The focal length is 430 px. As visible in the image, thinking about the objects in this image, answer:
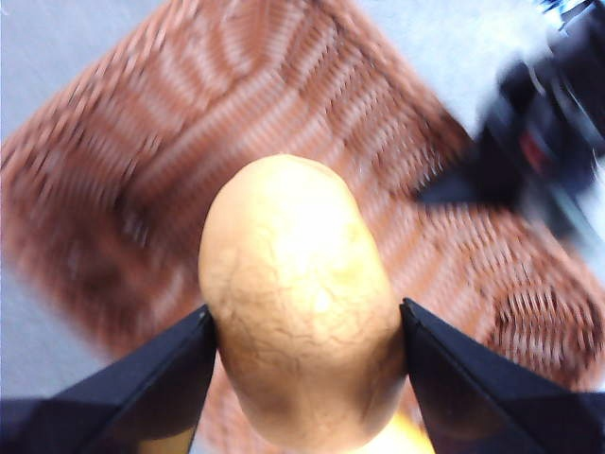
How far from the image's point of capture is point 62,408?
3.06 inches

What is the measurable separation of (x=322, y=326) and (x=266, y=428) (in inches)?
1.69

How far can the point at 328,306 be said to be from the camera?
12.1cm

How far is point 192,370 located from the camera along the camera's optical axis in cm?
12.8

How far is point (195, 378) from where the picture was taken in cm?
13.1

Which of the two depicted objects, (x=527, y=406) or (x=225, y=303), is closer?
(x=527, y=406)

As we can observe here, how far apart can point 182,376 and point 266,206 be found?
5.4 cm

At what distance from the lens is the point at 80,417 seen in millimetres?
85

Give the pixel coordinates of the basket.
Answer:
(237, 123)

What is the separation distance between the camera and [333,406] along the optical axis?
0.127m

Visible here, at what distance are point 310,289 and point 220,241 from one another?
32 millimetres

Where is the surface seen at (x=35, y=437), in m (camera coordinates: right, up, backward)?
(-0.046, -0.035, -0.072)

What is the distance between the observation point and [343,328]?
0.401 ft

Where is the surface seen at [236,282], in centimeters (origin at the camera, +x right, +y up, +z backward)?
(-2.1, -1.6, -12.4)

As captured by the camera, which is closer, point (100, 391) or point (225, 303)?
point (100, 391)

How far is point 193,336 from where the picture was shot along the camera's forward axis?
0.126 meters

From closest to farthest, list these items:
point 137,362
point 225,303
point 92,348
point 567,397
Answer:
point 567,397, point 137,362, point 225,303, point 92,348

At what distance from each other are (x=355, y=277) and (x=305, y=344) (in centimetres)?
2.4

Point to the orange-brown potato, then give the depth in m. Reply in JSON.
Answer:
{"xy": [298, 302], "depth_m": 0.119}
